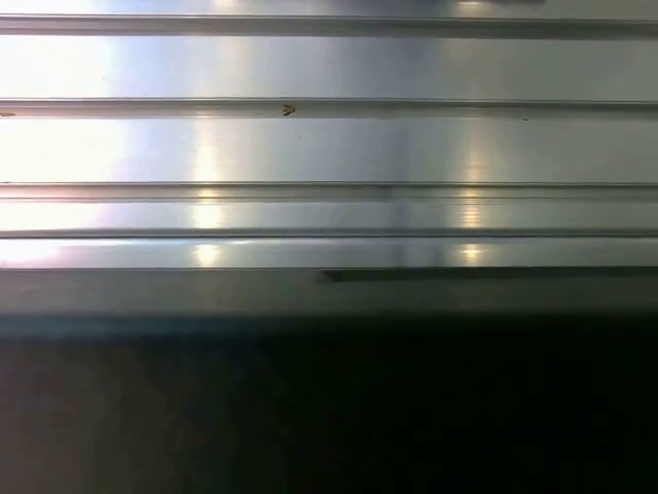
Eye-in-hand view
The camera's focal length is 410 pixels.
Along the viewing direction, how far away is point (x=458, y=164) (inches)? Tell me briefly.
Close to 7.8 in.
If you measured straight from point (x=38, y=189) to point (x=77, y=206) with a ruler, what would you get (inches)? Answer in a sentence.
It comes to 0.7 in.
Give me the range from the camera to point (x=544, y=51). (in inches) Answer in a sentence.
I'd say 7.7 in.
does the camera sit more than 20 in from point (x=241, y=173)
No.
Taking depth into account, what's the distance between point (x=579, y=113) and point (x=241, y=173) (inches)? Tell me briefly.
Estimated: 6.6 in.
